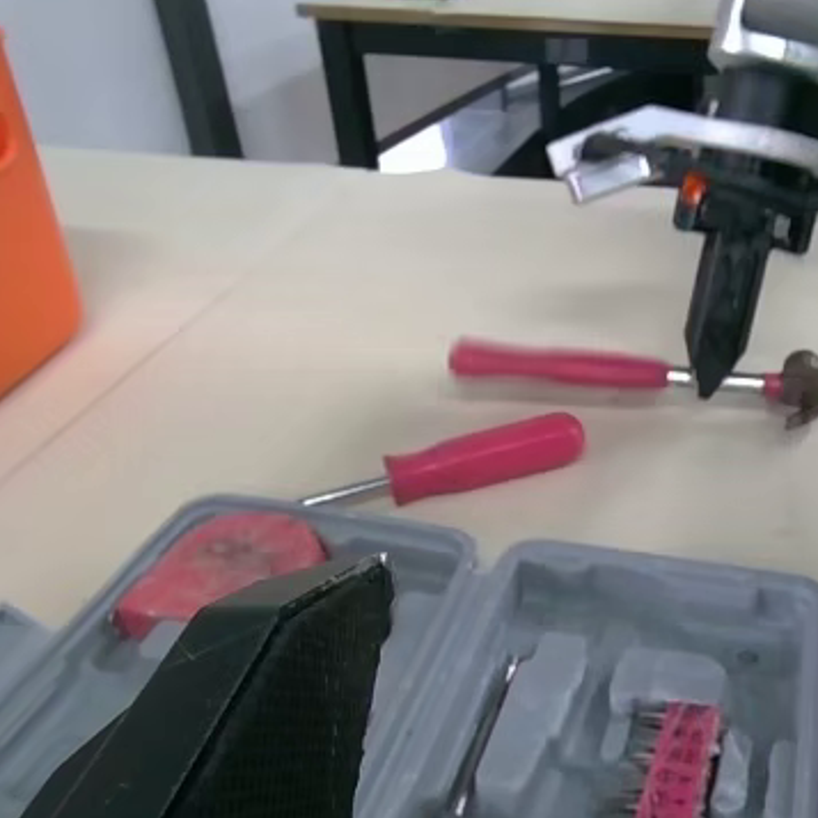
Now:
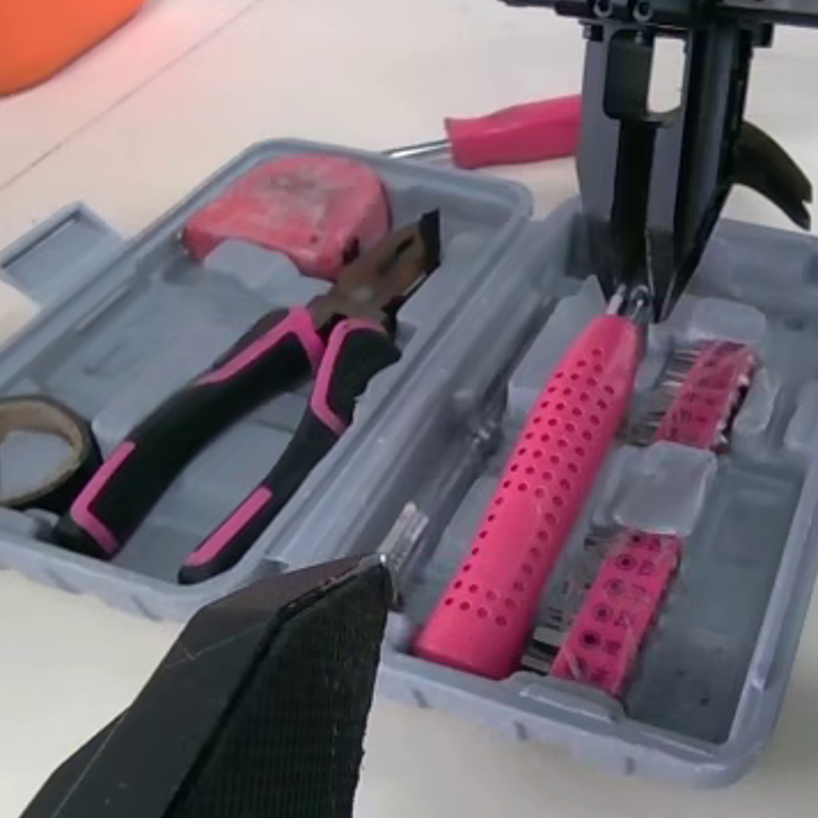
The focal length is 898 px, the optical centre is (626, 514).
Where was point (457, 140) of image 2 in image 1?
[396, 480]
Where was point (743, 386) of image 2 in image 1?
[714, 755]
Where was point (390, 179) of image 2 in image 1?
[329, 535]
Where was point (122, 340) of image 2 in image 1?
[51, 751]
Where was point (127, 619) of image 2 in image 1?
out of view
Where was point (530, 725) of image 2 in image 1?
out of view
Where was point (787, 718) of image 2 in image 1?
out of view
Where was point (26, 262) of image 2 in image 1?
out of view
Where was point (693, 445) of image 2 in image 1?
out of view
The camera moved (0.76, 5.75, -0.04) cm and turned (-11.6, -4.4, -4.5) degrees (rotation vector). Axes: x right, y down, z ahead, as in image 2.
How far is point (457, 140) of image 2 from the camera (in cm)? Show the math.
Match in image 1: (396, 480)
Lens distortion: small
With the camera's turn undone = (396, 480) rotated by (11.6, 4.4, 4.5) degrees = (473, 280)
Shift in y = 280 - 140 = 140 px
Pixels from centre = 280 - 514 = -234 px
Depth = (focal length · move down - pixels from centre · move ahead) / shift = (898 · 5.75 - (-234) · (-0.04)) / 140 = (5163.5 - 9.36) / 140 = 5154.14 / 140 = 36.8 cm
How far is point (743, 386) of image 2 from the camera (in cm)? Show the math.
Match in image 1: (714, 755)
Lens distortion: small
With the camera's turn undone = (714, 755) rotated by (11.6, 4.4, 4.5) degrees = (769, 578)
Shift in y = 578 - 386 = 192 px
Pixels from centre = 578 - 514 = 64 px
Depth = (focal length · move down - pixels from centre · move ahead) / shift = (898 · 5.75 - 64 · (-0.04)) / 192 = (5163.5 - (-2.56)) / 192 = 5166.06 / 192 = 26.9 cm
